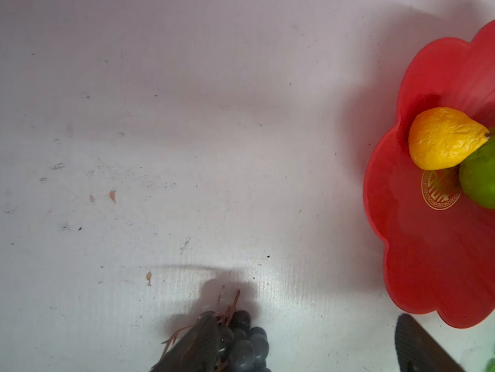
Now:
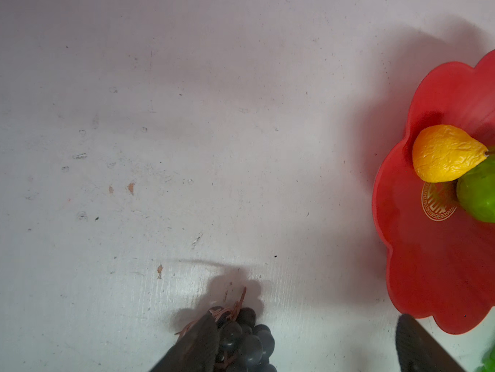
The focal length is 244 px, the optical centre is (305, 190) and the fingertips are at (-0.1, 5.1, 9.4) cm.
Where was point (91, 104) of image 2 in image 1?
[63, 112]
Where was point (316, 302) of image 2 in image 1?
[314, 301]
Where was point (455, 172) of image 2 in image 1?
[454, 157]
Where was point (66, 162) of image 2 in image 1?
[43, 173]
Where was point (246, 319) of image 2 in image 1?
[241, 322]
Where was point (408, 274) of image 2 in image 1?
[409, 268]
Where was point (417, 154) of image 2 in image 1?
[413, 140]
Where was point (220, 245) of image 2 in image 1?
[209, 248]
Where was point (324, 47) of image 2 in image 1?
[307, 33]
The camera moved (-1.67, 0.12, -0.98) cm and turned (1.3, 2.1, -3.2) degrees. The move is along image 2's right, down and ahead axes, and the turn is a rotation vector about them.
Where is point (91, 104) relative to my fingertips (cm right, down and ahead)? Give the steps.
Same point in image 1: (63, 112)
Lens distortion: small
Without the rotation = (63, 112) rotated by (-1.3, -2.1, 3.2) degrees = (51, 101)
Shift in x = 51 - 91 = -40 px
Pixels from centre = 51 - 305 = -254 px
Depth = (focal length * move right - pixels from centre * move ahead) / shift = (244 * (-1.67) - (-254) * (-0.98)) / (-40) = (-407.48 - 248.92) / (-40) = -656.4 / (-40) = 16.4 cm
Right of the camera: about -14.5 cm
Down from the camera: about -5.4 cm
From the fingertips = (right, down, depth) - fingertips = (-14.5, -5.4, 16.4) - (-0.1, 5.1, 9.4) = (-14.4, -10.5, 7.0) cm
Between the fingers? no
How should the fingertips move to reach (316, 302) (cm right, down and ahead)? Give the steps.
Same point in image 1: (314, 301)
Lens distortion: small
Without the rotation = (314, 301) rotated by (-1.3, -2.1, 3.2) degrees = (299, 308)
Shift in x = 299 - 316 = -17 px
Pixels from centre = 299 - 305 = -6 px
Depth = (focal length * move right - pixels from centre * move ahead) / shift = (244 * (-1.67) - (-6) * (-0.98)) / (-17) = (-407.48 - 5.88) / (-17) = -413.36 / (-17) = 24.3 cm
Right of the camera: about 1.0 cm
Down from the camera: about 10.4 cm
From the fingertips = (right, down, depth) - fingertips = (1.0, 10.4, 24.3) - (-0.1, 5.1, 9.4) = (1.1, 5.3, 14.9) cm
Between the fingers? no
